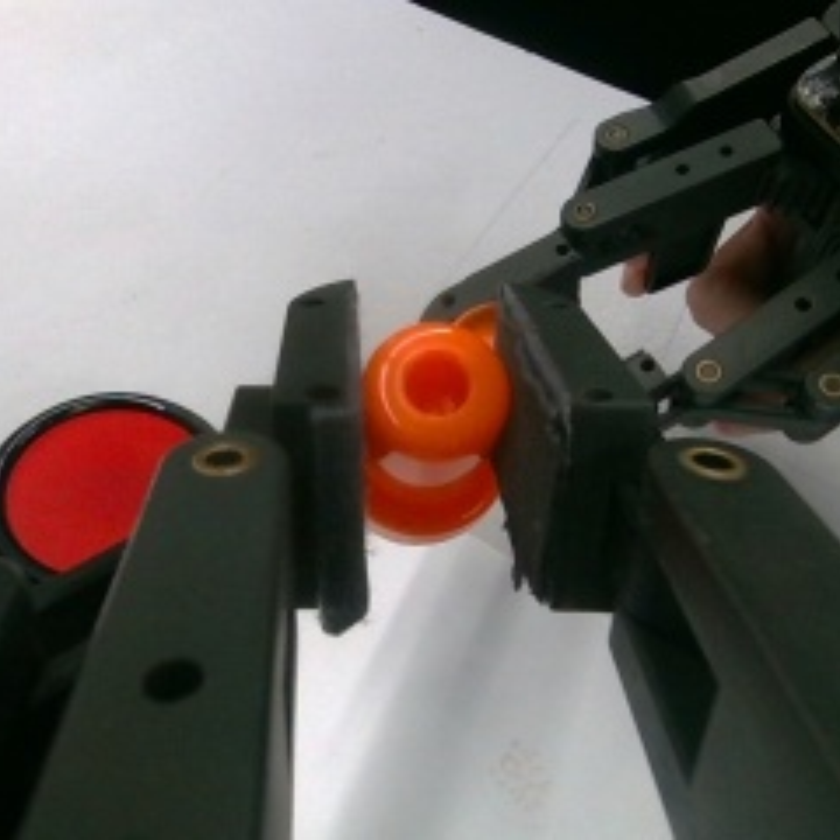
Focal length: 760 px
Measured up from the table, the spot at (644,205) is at 4.3 inches.
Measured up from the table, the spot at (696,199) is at 4.4 inches.
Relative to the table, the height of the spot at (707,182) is 4.5 inches.
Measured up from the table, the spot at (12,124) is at 0.0 inches.
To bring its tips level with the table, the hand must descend 4.6 inches.
